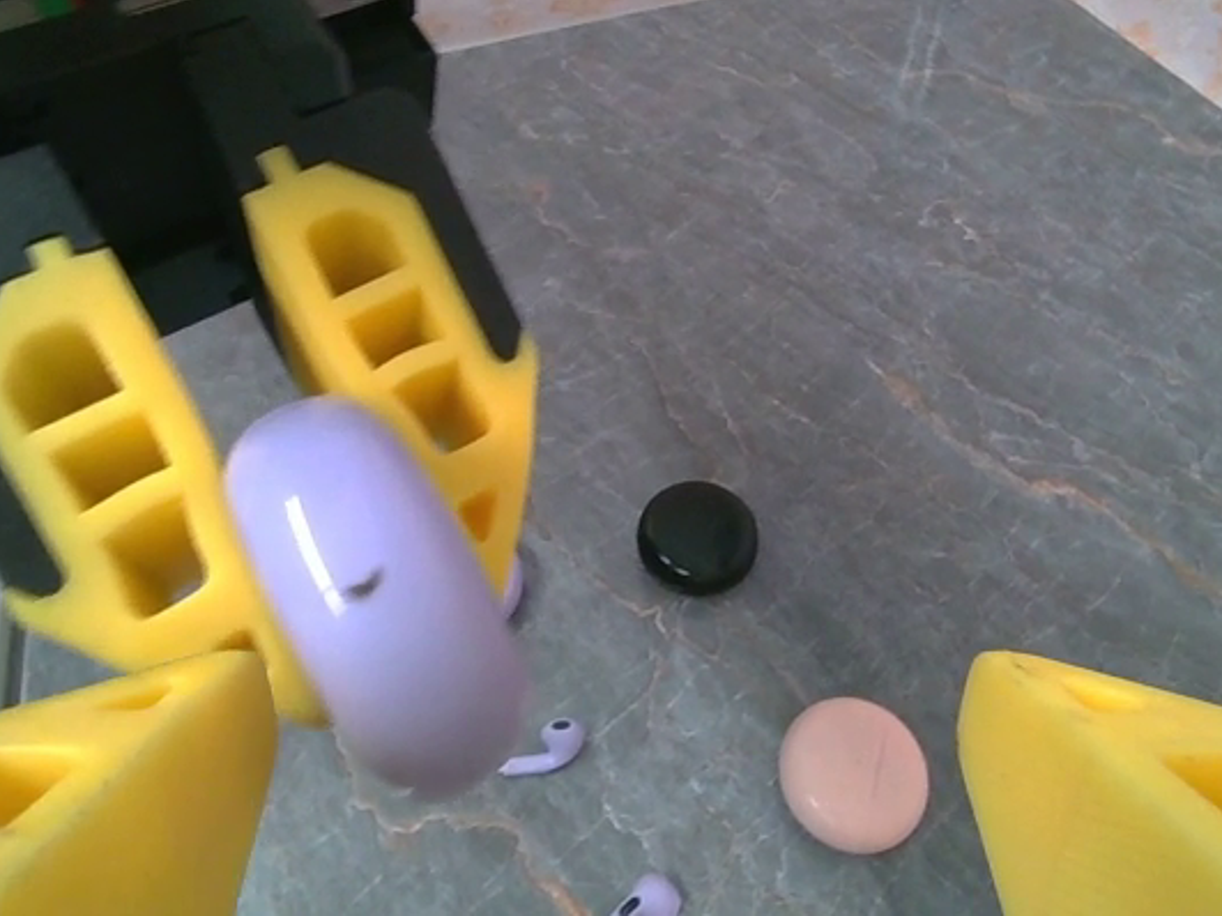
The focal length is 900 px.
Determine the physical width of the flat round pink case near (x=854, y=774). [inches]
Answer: About 1.9in
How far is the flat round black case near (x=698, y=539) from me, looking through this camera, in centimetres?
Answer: About 35.7cm
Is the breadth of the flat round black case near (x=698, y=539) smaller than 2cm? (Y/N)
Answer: N
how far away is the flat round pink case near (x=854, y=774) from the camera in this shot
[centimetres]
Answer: About 29.8cm
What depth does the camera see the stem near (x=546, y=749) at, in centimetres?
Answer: About 32.5cm
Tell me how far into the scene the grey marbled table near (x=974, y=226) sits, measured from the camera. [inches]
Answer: About 19.8in
